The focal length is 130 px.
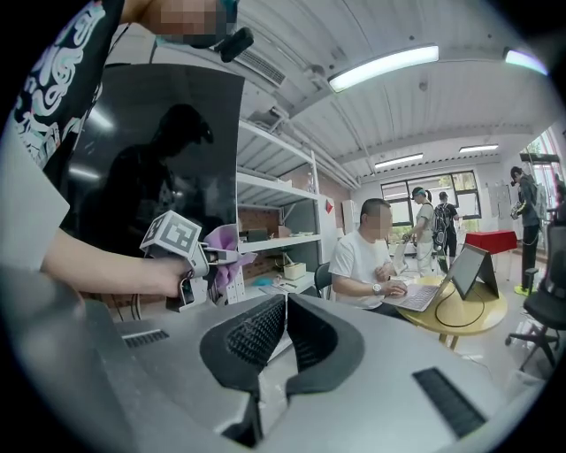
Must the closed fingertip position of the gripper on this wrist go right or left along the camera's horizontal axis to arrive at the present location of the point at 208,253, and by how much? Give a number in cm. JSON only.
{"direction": "left", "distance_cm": 13.9}

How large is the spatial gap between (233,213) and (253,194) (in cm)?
91.2

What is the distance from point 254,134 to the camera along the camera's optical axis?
94.3 cm

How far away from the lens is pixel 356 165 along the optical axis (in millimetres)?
3612

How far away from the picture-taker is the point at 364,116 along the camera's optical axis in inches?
68.36

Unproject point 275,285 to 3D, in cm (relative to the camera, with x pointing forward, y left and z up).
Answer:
(119.5, 10.6, -51.8)

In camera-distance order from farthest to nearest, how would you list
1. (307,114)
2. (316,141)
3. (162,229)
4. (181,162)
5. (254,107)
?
(316,141) → (307,114) → (254,107) → (181,162) → (162,229)

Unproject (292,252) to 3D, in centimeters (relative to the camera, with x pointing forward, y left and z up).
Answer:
(184.0, -7.7, -31.3)

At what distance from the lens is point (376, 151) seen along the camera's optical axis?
256.7 centimetres

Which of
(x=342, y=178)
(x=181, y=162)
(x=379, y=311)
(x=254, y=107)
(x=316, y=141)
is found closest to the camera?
(x=181, y=162)

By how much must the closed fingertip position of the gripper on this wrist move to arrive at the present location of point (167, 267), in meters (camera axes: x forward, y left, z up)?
(0.053, 0.176, -0.004)

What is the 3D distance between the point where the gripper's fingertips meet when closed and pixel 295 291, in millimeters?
1087

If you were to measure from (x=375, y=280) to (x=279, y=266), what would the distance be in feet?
4.09

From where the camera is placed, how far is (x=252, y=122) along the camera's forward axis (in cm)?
151.8

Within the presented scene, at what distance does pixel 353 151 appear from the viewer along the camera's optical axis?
2923mm

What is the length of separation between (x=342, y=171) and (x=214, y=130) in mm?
3682

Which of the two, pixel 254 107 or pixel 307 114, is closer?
pixel 254 107

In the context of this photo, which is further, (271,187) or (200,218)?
(271,187)

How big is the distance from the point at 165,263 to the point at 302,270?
1347 mm

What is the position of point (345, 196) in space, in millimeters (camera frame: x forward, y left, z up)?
(4506, -2116, 1208)

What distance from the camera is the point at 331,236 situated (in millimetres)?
1736

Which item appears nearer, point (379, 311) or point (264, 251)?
point (379, 311)

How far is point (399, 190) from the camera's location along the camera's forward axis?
3.90 m

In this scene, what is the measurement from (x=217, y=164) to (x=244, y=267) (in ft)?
4.53

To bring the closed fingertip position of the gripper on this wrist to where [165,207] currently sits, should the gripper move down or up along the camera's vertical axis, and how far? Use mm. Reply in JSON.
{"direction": "up", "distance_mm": 109}

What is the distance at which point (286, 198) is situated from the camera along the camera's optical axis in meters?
1.51

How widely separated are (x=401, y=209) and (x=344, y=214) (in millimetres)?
2279
